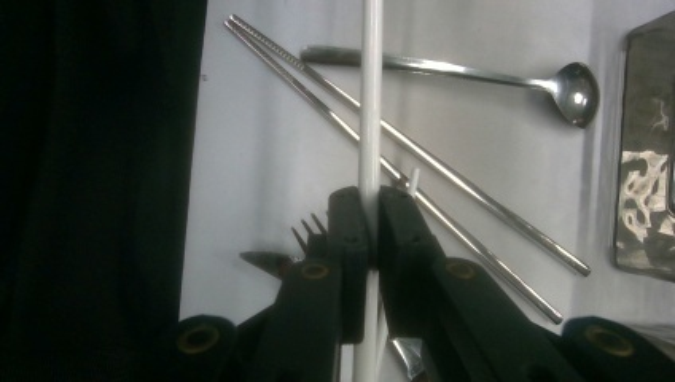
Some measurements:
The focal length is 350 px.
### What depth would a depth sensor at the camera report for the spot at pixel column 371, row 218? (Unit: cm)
10.1

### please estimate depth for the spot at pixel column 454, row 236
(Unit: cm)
19.0

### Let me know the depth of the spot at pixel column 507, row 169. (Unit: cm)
19.7

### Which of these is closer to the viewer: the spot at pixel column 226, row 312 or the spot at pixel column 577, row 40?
spot at pixel column 226, row 312

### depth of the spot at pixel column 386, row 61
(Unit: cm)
18.1

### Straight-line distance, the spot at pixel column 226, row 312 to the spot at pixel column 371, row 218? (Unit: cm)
10.3

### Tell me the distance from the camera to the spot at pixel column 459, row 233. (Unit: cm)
19.0

